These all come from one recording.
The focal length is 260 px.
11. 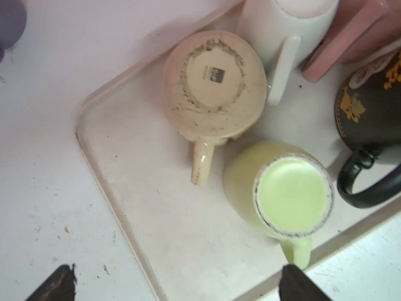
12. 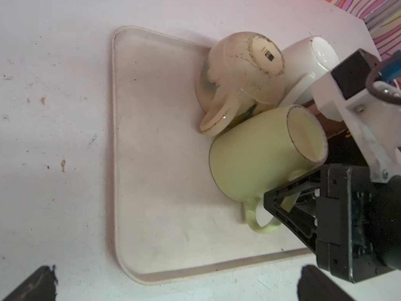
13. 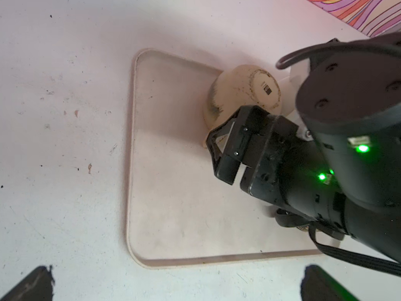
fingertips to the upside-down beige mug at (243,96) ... 26.3 centimetres
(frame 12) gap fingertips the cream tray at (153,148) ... 19.3 centimetres
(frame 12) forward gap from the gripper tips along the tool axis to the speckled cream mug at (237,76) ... 21.1 centimetres
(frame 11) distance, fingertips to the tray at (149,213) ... 20.7 centimetres
